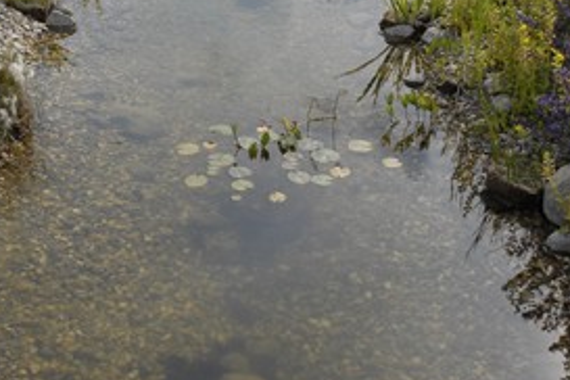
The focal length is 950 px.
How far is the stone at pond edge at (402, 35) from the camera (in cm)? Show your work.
Edges: (382, 37), (419, 30)
Real span ≈ 32.7 cm
Apparent span = sqrt((419 - 382)^2 + (37 - 30)^2) = 38 px
Depth = focal length * real span / apparent span = 950 * 32.7 / 38 = 817.5 cm
